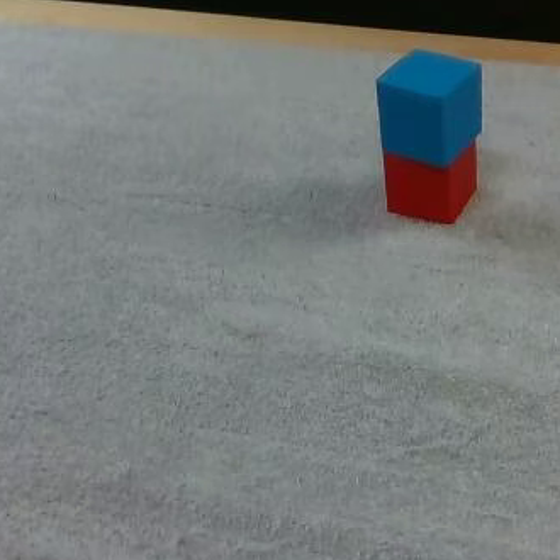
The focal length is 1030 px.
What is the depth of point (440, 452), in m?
0.442
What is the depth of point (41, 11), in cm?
81.1
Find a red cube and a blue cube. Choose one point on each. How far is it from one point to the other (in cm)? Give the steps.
Red cube: at (423, 190), depth ≈ 55.4 cm
Blue cube: at (430, 92), depth ≈ 51.3 cm
Gap across the image ≈ 4.1 cm
Depth gap = 55.4 - 51.3 = 4.1 cm
Straight-line distance = √(gap across the image² + depth gap²) = √(4.1² + 4.1²) = 5.8 cm
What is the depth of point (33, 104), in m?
0.697
